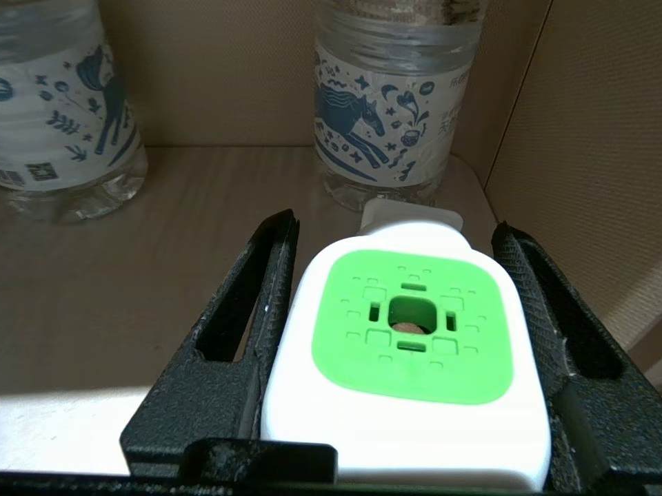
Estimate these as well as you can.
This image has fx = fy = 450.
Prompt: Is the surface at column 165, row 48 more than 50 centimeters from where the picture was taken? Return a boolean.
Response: false

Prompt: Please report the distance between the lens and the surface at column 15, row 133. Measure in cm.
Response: around 21.0 centimeters

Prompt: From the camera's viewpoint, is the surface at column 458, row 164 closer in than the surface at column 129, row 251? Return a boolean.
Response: false

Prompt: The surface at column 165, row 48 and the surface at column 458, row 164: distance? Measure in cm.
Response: around 19.5 centimeters

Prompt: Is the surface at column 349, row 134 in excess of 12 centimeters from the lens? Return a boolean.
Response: true

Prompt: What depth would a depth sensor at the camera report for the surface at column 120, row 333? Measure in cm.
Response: around 20.1 centimeters

